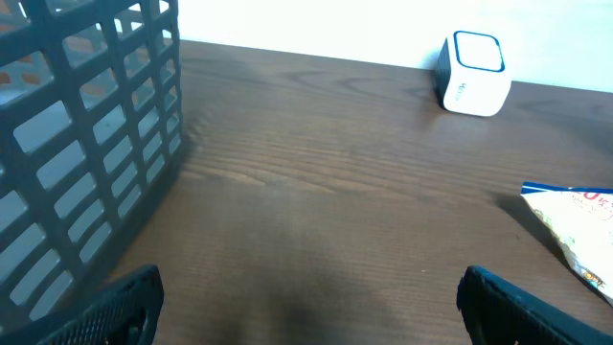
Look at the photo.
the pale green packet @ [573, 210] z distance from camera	28.8 centimeters.
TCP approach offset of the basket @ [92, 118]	8.7 centimeters.
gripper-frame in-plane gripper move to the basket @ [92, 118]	Left by 11.3 centimeters and up by 2.7 centimeters.
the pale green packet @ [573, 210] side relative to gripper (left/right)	Right.
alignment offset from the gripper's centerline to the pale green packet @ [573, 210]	Right by 24.8 centimeters and down by 8.6 centimeters.
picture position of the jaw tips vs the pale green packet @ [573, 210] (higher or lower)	Lower.
